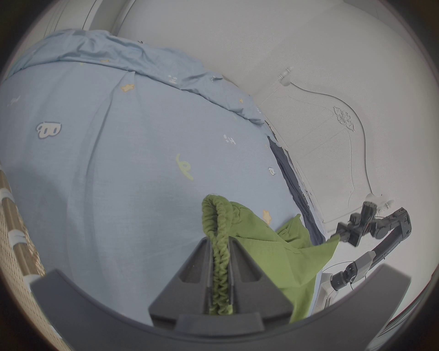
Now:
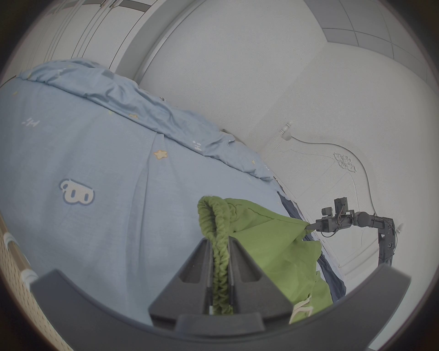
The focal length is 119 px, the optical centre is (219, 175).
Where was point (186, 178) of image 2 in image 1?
[152, 106]
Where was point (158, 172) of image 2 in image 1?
[121, 102]
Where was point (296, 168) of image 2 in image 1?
[292, 116]
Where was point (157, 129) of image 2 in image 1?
[128, 67]
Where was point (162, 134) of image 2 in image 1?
[133, 72]
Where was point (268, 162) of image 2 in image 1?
[262, 108]
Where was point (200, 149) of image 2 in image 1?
[176, 83]
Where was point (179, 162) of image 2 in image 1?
[148, 93]
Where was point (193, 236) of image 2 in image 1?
[147, 153]
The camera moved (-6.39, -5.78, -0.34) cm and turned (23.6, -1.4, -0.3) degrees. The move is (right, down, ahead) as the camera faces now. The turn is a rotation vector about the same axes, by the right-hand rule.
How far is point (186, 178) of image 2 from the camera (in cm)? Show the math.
Match in image 1: (152, 106)
Lens distortion: too large to triangulate
Estimated depth ≈ 26.0 cm
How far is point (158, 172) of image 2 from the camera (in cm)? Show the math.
Match in image 1: (121, 102)
Lens distortion: too large to triangulate
Estimated depth ≈ 21.7 cm
